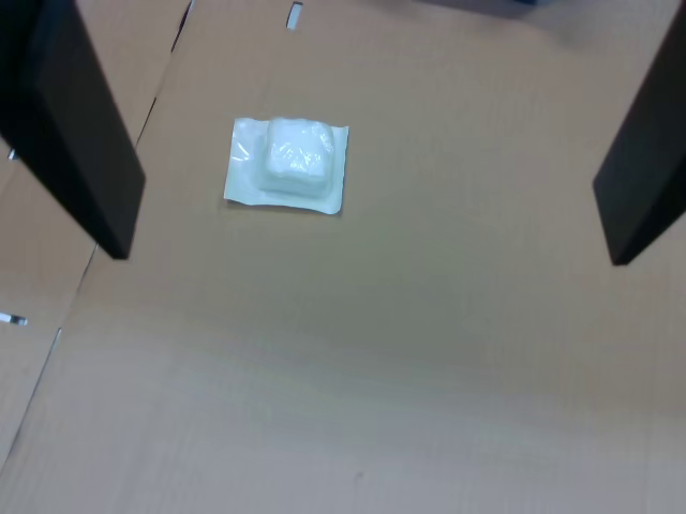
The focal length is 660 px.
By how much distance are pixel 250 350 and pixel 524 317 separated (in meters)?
0.191

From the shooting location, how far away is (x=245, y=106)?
50.9cm

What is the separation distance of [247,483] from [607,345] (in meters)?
0.258

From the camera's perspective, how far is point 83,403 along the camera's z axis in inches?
16.54

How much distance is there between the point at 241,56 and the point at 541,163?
9.78 inches

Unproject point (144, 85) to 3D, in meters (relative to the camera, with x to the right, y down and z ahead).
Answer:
(-0.154, -0.130, 0.508)

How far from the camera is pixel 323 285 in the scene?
461 millimetres

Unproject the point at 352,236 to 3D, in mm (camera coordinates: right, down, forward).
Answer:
(4, -14, 476)

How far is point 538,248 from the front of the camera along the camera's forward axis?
0.483 m

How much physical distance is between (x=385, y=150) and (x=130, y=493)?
293mm

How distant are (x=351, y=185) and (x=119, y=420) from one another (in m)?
0.225

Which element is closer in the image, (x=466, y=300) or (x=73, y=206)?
(x=73, y=206)

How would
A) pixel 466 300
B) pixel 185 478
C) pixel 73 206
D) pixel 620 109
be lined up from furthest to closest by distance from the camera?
1. pixel 620 109
2. pixel 466 300
3. pixel 185 478
4. pixel 73 206

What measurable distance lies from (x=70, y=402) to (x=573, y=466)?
32.3 centimetres

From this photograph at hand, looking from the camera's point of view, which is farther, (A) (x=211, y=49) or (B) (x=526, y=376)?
(A) (x=211, y=49)

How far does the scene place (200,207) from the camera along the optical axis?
47.5 centimetres

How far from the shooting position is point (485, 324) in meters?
0.459

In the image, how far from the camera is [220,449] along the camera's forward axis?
0.416m

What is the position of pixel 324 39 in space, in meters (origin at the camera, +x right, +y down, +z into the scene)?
(-0.018, -0.175, 0.537)

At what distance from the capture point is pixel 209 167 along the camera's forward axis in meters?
0.488

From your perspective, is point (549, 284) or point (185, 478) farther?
point (549, 284)

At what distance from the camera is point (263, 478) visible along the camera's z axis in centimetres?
41.2

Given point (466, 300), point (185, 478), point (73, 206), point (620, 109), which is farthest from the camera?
point (620, 109)
